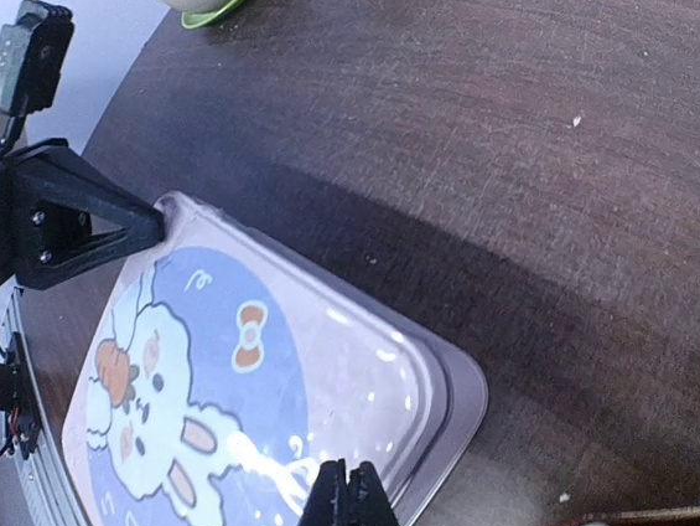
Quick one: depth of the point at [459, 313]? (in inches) 6.5 inches
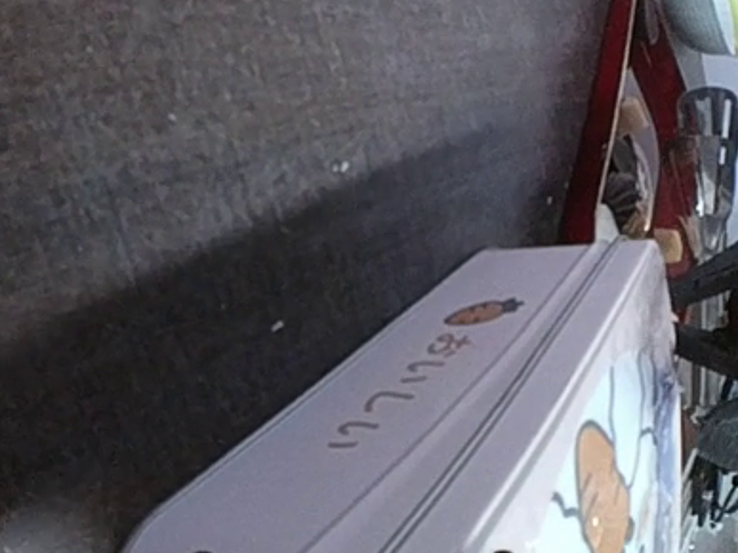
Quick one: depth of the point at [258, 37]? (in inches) 6.0 inches
